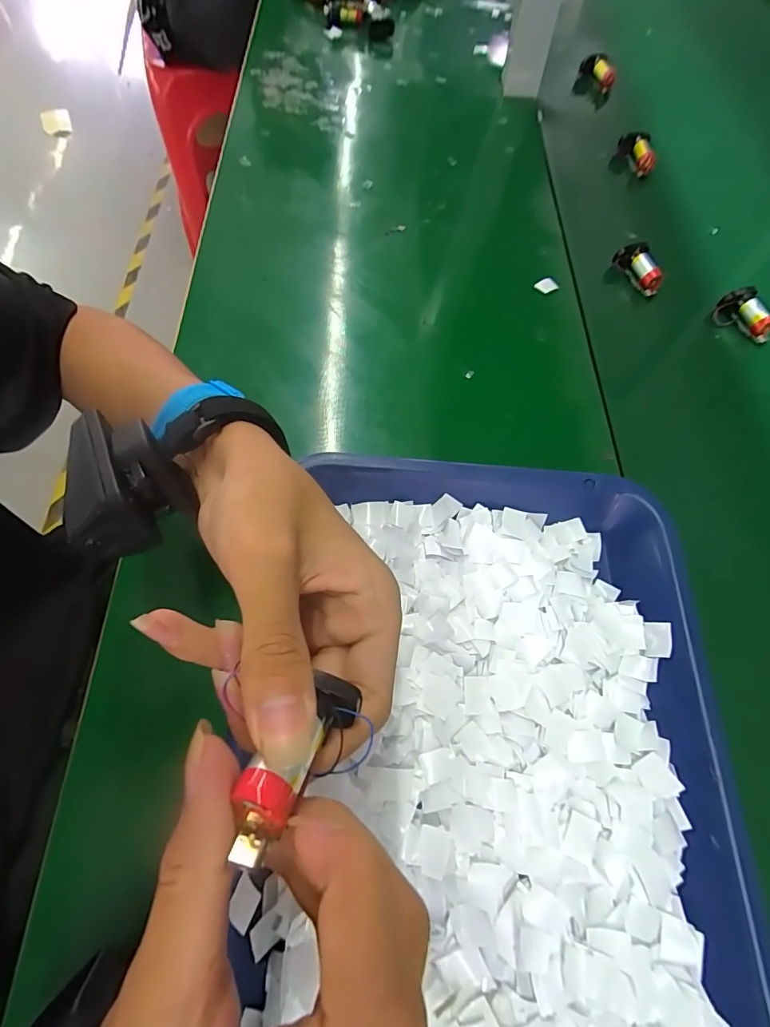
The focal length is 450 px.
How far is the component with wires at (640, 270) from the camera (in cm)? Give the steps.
Edges: (617, 251), (658, 291)
Actual size ≈ 5.3 cm
Apparent size = √((658 − 617)² + (291 − 251)²) = 57 px
Depth = focal length × actual size ÷ apparent size = 450 × 5.3 ÷ 57 = 41.8 cm
